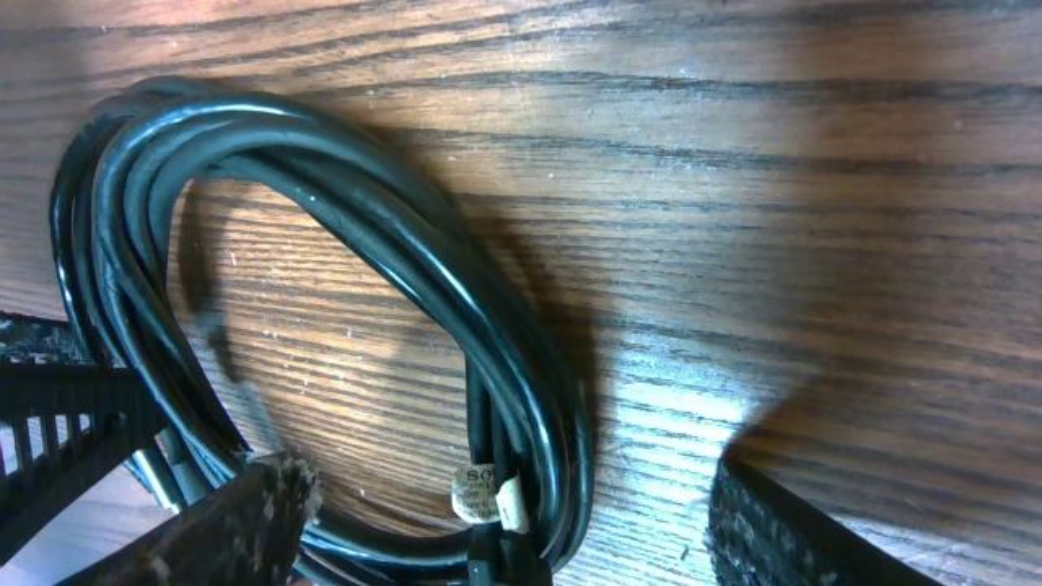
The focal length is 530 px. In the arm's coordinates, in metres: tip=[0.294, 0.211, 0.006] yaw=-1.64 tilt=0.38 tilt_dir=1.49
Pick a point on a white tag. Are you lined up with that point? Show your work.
White tag: pixel (476, 510)
Where the gripper would land: (526, 464)
Gap right in the picture: about -0.008 m
Gap up in the picture: about -0.011 m
Picture right, in the arm's axes = (cos(yaw), sin(yaw)) = (cos(-1.64), sin(-1.64)) = (-0.069, -0.998)
Picture up, in the arm's axes = (-sin(yaw), cos(yaw)) = (0.998, -0.069)
Move = gap right * picture right + gap up * picture up = -0.008 * (-0.069, -0.998) + (-0.011) * (0.998, -0.069) = (-0.010, 0.009) m
Goal = tip + move = (0.294, 0.211) + (-0.010, 0.009) = (0.284, 0.220) m
Length of the move = sqrt((-0.010)^2 + 0.009^2) = 0.013 m
Lined up (within 0.02 m)? 0.013 < 0.02, so yes
